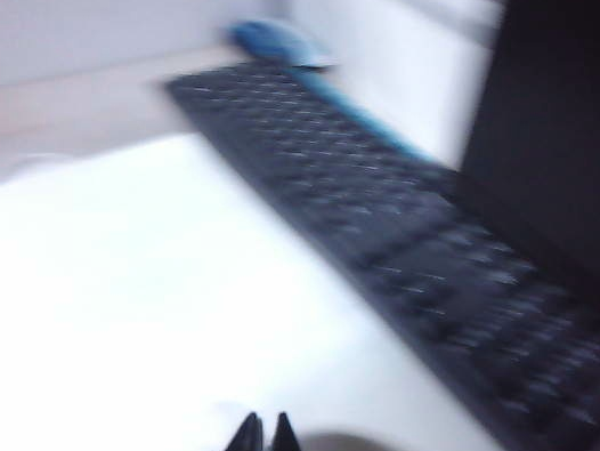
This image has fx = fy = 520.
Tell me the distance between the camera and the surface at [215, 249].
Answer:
Roughly 36.8 cm
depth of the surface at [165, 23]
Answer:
Roughly 65.1 cm
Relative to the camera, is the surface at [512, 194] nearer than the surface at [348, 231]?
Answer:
Yes
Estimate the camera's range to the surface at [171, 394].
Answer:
Roughly 28.7 cm
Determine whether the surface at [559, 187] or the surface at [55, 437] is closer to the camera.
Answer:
The surface at [559, 187]
